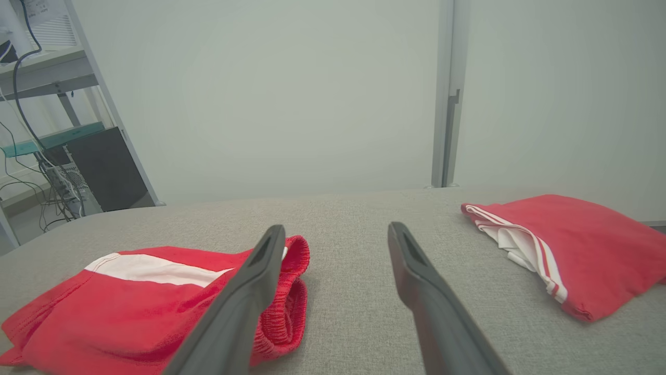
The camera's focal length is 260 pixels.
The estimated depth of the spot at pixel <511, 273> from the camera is 266 millimetres.
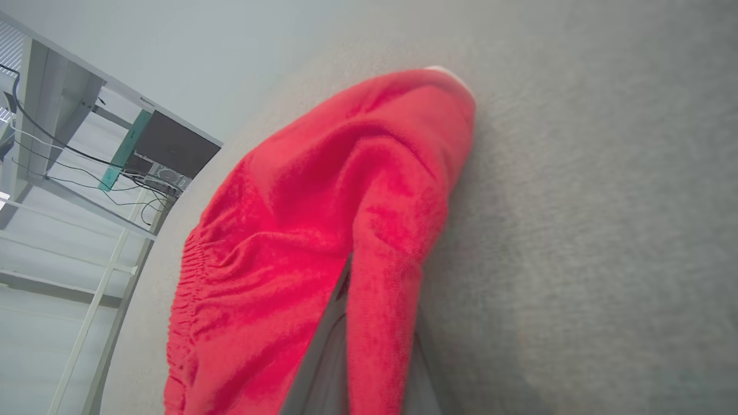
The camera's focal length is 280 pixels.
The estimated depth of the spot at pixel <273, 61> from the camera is 633 millimetres.
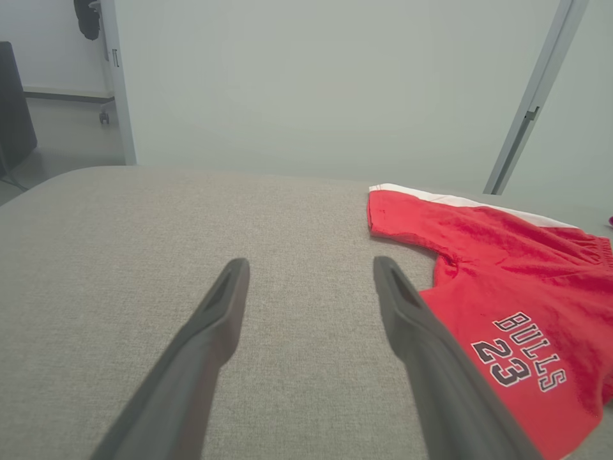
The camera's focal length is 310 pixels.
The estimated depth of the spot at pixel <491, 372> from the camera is 218 millimetres.
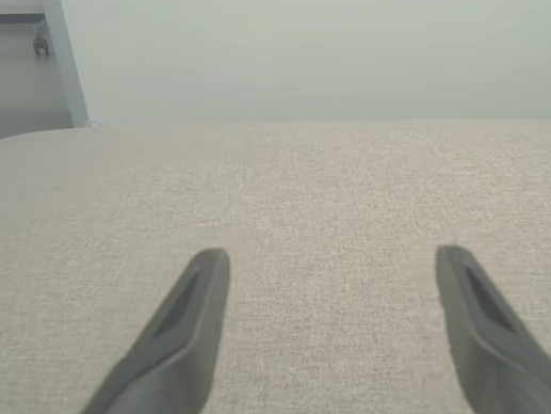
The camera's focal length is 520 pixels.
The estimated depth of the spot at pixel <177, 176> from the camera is 406 millimetres.
